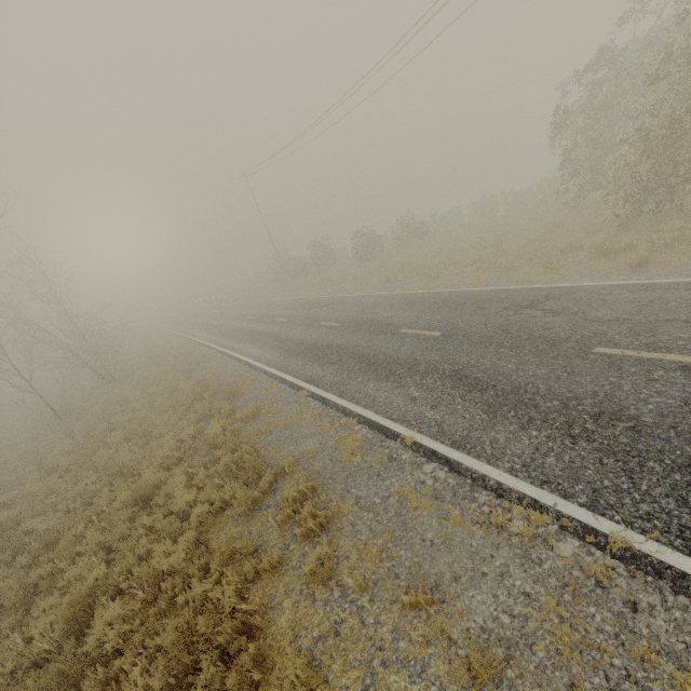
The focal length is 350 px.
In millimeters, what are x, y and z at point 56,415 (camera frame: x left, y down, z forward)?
(16797, 4050, 20094)

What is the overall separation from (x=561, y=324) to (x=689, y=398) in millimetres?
3433

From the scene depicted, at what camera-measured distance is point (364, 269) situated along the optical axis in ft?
83.6

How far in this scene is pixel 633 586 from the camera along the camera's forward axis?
11.9 ft

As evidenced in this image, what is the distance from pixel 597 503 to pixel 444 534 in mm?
1997

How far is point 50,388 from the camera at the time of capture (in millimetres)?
34375

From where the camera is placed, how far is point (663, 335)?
6.53 meters

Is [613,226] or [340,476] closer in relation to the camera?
[340,476]

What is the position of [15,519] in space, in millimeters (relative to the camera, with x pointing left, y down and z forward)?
(10106, 5343, 10586)

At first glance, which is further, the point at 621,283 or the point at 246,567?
the point at 621,283

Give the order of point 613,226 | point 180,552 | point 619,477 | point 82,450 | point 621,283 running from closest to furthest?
1. point 619,477
2. point 180,552
3. point 621,283
4. point 613,226
5. point 82,450

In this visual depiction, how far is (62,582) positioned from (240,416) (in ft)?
17.1

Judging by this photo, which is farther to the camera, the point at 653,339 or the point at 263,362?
the point at 263,362

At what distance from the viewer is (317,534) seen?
19.1ft

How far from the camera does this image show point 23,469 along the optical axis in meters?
14.6

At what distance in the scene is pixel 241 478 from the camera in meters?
8.16

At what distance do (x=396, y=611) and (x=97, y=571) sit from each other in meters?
5.94

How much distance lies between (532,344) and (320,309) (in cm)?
1313

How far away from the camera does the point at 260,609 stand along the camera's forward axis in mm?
5121

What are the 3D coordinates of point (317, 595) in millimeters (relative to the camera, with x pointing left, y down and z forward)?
(389, 3535, 4887)

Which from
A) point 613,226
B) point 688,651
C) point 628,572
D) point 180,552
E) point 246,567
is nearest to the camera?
point 688,651

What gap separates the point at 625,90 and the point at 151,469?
76.0ft

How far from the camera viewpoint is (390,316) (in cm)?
1362
